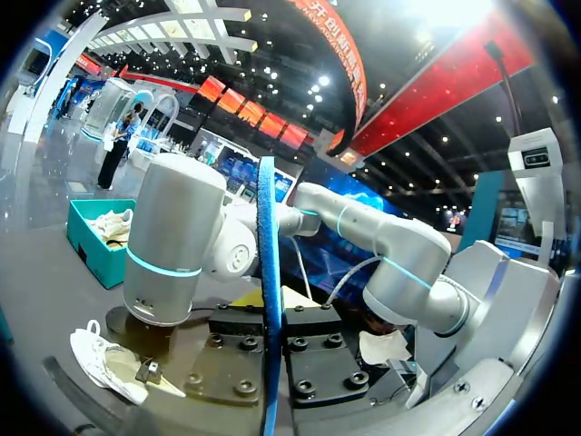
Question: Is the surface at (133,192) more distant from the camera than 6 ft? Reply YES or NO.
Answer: YES

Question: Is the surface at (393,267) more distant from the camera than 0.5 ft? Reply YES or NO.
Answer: YES

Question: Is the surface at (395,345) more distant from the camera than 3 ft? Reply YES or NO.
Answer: YES

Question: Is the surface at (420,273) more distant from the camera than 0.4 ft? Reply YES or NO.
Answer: YES

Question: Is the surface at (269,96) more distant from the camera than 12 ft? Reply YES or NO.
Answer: YES

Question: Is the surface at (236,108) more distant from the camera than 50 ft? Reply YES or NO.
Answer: NO

